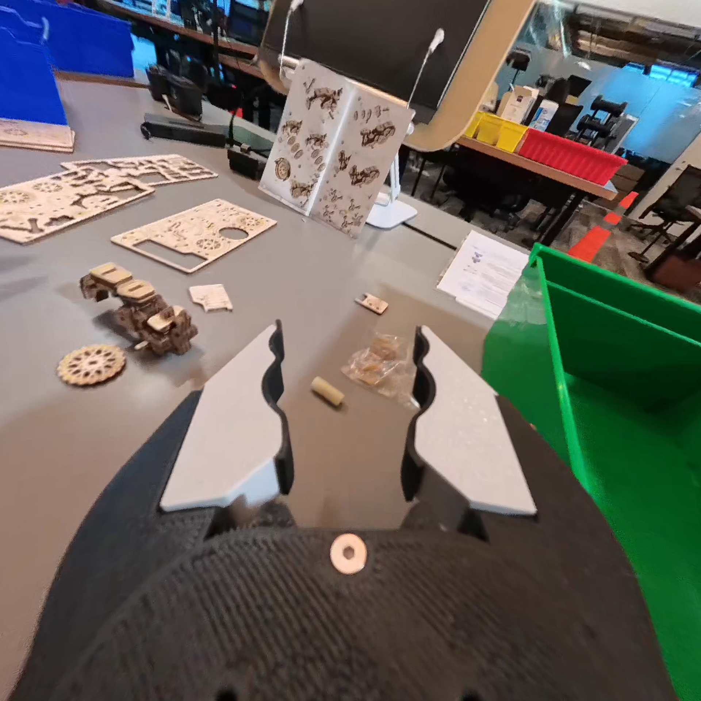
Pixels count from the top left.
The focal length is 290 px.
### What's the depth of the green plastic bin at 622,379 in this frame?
30 cm

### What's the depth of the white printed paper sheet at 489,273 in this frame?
45 cm

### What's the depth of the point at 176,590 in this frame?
5 cm

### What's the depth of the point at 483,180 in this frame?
195 cm

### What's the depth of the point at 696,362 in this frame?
26 cm

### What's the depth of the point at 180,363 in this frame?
21 cm

